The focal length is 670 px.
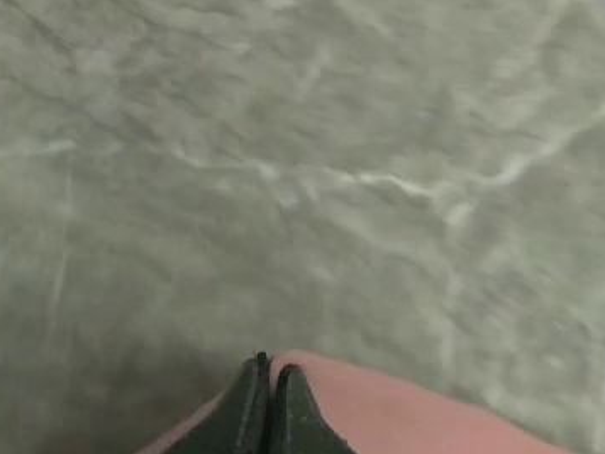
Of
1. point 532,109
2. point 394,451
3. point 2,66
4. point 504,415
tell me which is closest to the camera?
point 2,66

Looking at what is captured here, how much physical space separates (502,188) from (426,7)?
91mm

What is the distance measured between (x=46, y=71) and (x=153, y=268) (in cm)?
7.2

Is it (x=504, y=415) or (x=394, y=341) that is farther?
(x=504, y=415)

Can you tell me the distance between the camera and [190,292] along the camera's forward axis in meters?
0.237

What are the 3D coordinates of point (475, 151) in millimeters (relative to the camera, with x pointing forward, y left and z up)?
(317, -81, 35)

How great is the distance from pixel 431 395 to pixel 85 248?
161 mm

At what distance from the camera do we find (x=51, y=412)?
0.209 meters

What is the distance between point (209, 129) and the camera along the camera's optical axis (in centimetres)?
24.7

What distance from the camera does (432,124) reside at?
0.304 m

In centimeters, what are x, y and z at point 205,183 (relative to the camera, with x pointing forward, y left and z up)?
(24.4, 3.5, 1.5)

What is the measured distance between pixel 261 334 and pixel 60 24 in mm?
127

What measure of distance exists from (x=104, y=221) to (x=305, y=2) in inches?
4.76

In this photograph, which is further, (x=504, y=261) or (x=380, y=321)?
(x=504, y=261)

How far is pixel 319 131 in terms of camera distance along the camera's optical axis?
272 millimetres

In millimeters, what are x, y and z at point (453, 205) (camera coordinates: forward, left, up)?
(307, -69, 9)

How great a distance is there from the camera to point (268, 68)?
262 mm

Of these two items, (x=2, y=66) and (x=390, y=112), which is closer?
(x=2, y=66)

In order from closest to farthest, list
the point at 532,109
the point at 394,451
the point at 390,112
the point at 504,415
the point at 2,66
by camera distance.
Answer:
the point at 2,66 → the point at 394,451 → the point at 390,112 → the point at 504,415 → the point at 532,109

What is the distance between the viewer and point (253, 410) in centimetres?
10.9

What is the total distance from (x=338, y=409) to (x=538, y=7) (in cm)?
22.9

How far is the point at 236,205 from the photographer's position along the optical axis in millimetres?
250

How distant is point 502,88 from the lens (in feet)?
1.084
